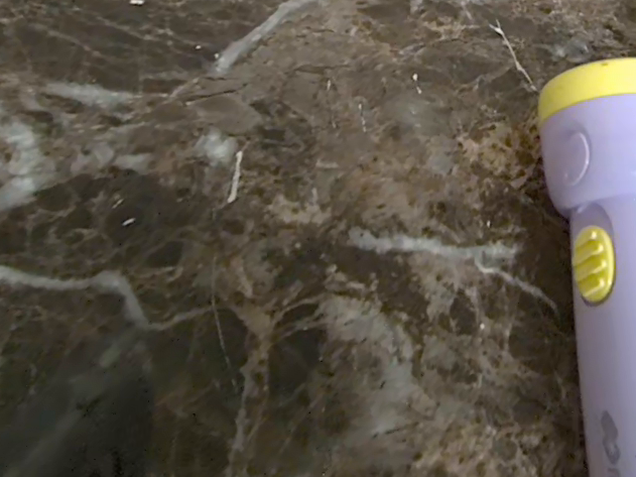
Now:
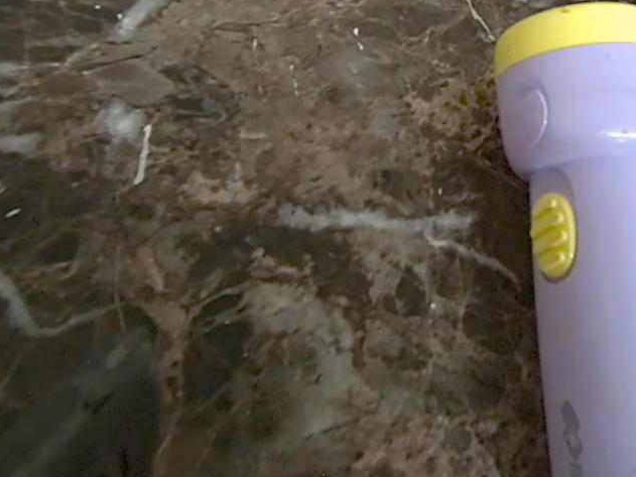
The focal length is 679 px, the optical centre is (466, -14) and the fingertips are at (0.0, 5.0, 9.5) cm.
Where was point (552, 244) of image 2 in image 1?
[593, 272]
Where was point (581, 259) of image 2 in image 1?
[618, 285]
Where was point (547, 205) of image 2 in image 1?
[588, 236]
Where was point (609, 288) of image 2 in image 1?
out of view
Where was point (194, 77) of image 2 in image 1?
[278, 111]
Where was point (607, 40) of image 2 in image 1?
out of view
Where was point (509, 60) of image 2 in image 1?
[552, 106]
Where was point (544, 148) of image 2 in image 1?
[585, 186]
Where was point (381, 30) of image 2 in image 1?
[437, 77]
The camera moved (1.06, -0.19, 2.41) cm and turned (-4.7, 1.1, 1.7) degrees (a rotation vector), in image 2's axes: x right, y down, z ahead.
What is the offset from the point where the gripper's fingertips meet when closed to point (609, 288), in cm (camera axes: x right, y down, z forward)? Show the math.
Match in image 1: out of view, so can't triangulate
Estimated depth ≈ 14.0 cm
Right of the camera ≈ 2.9 cm
Down from the camera ≈ 5.8 cm
From the fingertips = (right, down, depth) − fingertips = (2.9, 5.8, 14.0) − (0.0, 5.0, 9.5) = (2.9, 0.8, 4.5) cm
Between the fingers? no
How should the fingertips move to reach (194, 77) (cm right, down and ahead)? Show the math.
Match in image 1: (278, 111)
Lens distortion: small
With the camera's turn undone = (278, 111) rotated by (4.7, -1.1, -1.7) degrees = (269, 60)
Shift in x = 269 − 194 = 75 px
Pixels from centre = 269 − 466 = -197 px
Depth = (focal length × move right − pixels from centre × move ahead) / shift = (679 × 1.06 − (-197) × 2.41) / 75 = (719.74 − (-474.77)) / 75 = 1194.51 / 75 = 15.9 cm
Right of the camera = (x − centre x) × depth / focal length = (194 − 466) × 15.9 / 679 = -6.4 cm
Down from the camera = (y − centre y) × depth / focal length = (77 − (-14)) × 15.9 / 679 = 2.1 cm
From the fingertips = (right, down, depth) − fingertips = (-6.4, 2.1, 15.9) − (0.0, 5.0, 9.5) = (-6.4, -2.9, 6.4) cm
Between the fingers? no
